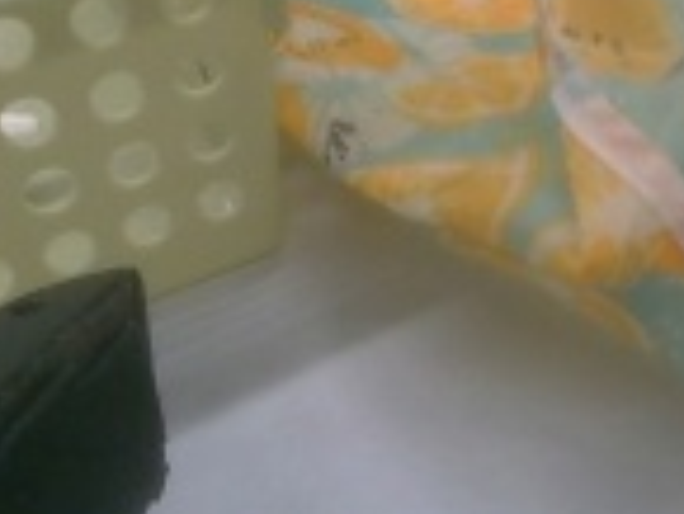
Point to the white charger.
I don't see the white charger anywhere in the frame.
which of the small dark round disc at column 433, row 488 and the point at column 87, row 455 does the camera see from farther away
There isn't a small dark round disc in this view.
